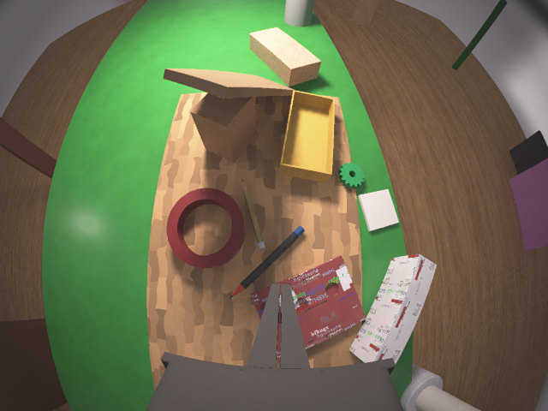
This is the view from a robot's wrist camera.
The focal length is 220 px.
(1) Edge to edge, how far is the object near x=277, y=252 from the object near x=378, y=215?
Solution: ~10 cm
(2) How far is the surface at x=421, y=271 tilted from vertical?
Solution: ~90°
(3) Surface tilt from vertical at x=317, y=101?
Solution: ~0°
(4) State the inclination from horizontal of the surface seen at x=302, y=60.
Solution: ~1°
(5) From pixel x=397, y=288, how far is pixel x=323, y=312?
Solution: ~10 cm
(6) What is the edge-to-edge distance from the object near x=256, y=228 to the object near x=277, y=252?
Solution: ~1 cm
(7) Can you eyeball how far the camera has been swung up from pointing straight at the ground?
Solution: ~17°
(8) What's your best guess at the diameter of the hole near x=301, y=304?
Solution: ~2 cm
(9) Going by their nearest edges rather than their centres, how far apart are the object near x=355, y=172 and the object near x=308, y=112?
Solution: ~2 cm
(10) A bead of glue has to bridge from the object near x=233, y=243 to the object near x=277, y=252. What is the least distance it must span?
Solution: ~3 cm
